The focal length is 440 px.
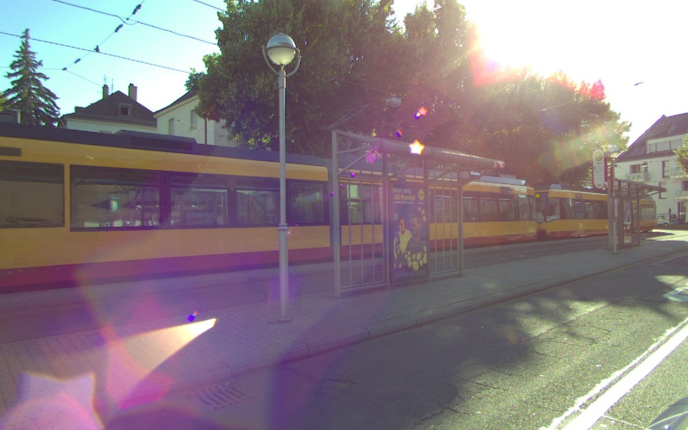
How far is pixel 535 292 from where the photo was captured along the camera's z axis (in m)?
8.92

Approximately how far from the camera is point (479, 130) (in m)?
29.9

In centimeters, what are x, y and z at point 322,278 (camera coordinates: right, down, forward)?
(-52, 140, 1013)

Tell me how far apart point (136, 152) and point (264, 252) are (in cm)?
409

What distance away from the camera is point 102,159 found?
29.2 ft

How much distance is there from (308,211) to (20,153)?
7.45 meters

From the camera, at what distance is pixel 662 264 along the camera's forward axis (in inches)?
525

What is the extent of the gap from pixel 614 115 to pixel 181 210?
125 ft

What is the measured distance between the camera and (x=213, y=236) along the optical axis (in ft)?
35.1

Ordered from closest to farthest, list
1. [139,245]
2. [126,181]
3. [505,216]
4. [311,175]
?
[139,245] → [126,181] → [311,175] → [505,216]

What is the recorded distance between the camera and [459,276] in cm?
975

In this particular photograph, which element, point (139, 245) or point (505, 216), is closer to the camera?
point (139, 245)

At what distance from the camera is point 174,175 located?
12279 millimetres

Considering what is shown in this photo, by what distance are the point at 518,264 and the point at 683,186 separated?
73225mm

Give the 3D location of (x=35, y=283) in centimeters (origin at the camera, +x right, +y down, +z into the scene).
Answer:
(-617, 133, 835)

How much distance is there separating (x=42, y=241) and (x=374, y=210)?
6.41m

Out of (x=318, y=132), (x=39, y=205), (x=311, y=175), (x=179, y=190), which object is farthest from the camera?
(x=318, y=132)

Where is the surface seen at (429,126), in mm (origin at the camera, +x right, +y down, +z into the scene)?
(4233, -4297, 22673)

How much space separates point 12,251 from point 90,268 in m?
1.40

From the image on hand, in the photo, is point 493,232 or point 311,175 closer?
point 311,175

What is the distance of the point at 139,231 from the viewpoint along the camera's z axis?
30.8ft

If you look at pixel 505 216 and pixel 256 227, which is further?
pixel 505 216

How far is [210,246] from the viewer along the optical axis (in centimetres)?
1064
